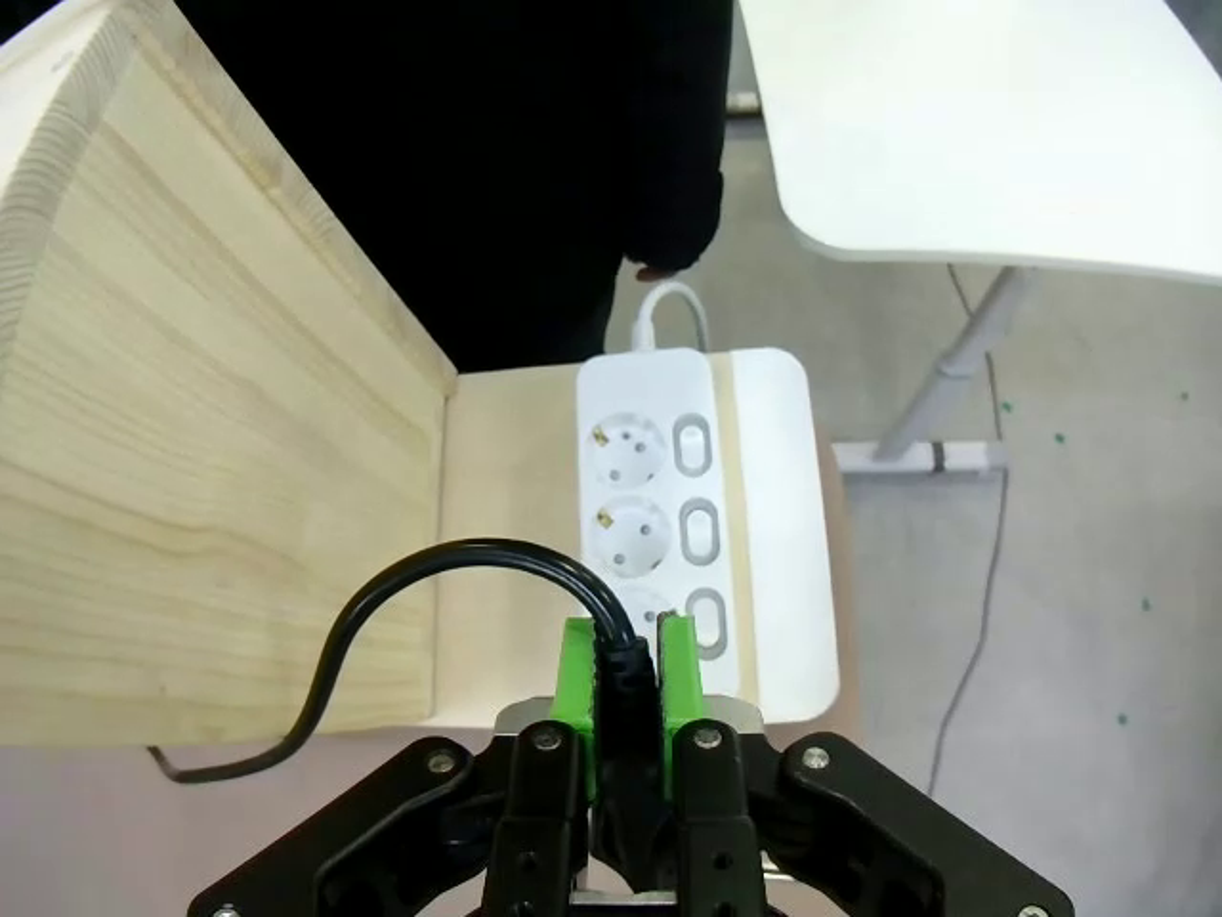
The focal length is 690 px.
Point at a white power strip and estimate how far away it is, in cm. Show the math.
Pixel: (655, 539)
Endpoints: (583, 531), (723, 520)
Size in the image = √((723 - 583)² + (531 - 520)²) = 140 px
Real size ≈ 6.5 cm
Distance = focal length · real size / size in the image = 690 · 6.5 / 140 = 32.0 cm
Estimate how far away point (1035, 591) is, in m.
1.19
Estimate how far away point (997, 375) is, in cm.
133.0
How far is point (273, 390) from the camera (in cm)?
21.9
